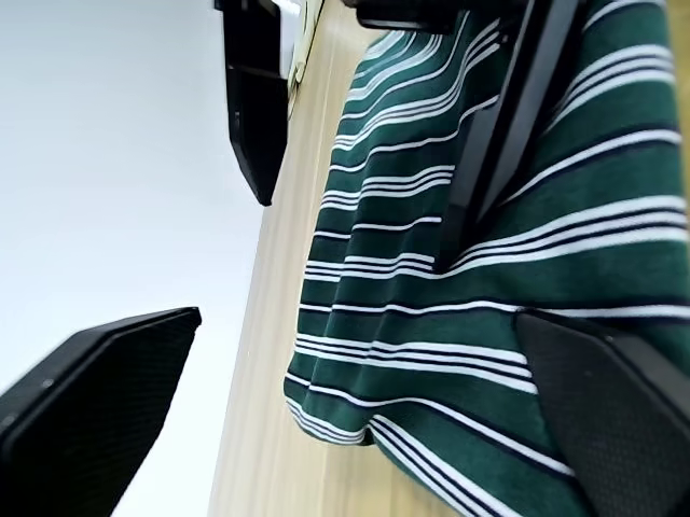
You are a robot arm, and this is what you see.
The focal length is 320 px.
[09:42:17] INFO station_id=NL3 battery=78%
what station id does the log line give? the station id is NL3.
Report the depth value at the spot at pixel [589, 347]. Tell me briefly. 61 millimetres.
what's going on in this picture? a robot's black gripper parts are close to a piece of striped cloth lying on a light wood-look surface, with a plain pale area off to the left.
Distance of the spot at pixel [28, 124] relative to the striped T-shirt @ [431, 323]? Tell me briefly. Roughly 805 millimetres.
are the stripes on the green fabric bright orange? no, the stripes on it are white and dark navy or black.
